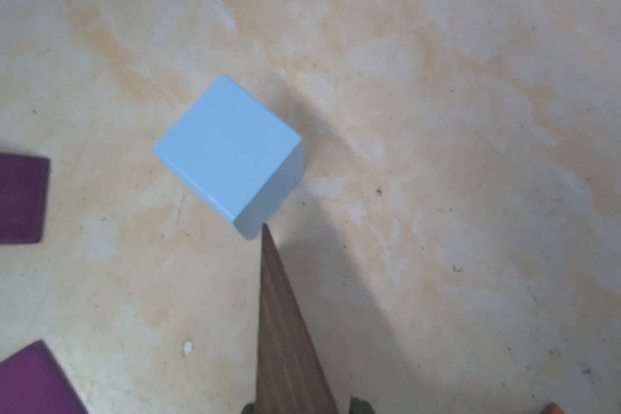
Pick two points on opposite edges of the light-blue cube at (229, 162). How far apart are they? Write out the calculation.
Actual size ≈ 3.0 cm
Edges: (200, 195), (274, 115)
Apparent size = √((274 − 200)² + (195 − 115)²) = 109 px
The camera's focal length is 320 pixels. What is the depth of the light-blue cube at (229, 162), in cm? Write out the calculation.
Depth = focal length × actual size / apparent size = 320 × 3.0 / 109 = 8.8 cm
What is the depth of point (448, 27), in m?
0.14
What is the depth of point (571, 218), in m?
0.12
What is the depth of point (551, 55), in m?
0.13
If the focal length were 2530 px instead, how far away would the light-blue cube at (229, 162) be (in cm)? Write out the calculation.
Depth = focal length × actual size / apparent size = 2530 × 3.0 / 109 = 69.6 cm
